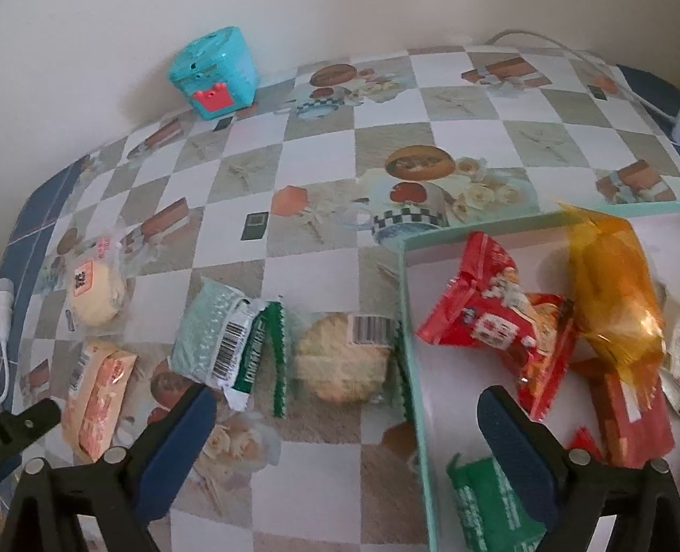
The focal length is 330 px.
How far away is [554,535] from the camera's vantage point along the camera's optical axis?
38 mm

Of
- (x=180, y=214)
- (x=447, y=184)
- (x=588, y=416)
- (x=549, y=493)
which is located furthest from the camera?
(x=180, y=214)

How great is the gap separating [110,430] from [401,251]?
249mm

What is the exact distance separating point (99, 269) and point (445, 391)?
0.906ft

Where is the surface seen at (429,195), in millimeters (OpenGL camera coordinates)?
(64, 58, -225)

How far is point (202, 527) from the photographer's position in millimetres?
155

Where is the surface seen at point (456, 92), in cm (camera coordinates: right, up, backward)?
(11.3, 18.2, -27.4)

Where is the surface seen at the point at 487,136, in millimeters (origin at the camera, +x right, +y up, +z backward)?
(123, 119, -240)

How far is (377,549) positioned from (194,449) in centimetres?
12.8

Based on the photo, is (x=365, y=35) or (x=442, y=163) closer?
(x=442, y=163)

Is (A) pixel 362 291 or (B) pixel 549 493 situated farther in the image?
(A) pixel 362 291

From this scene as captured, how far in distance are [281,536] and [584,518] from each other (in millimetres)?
172

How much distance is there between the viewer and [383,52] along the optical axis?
321 millimetres

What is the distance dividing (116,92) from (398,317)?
0.498 metres

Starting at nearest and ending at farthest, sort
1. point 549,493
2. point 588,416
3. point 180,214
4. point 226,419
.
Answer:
1. point 549,493
2. point 588,416
3. point 226,419
4. point 180,214

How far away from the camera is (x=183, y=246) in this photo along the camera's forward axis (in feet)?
0.848

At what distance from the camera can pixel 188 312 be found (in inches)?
7.67

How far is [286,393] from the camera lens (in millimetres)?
174

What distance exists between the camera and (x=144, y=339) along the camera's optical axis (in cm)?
22.8

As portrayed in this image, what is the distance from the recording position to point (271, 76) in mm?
355

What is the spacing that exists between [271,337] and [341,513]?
117mm

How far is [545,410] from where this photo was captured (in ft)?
0.437

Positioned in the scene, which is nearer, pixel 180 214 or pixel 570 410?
pixel 570 410
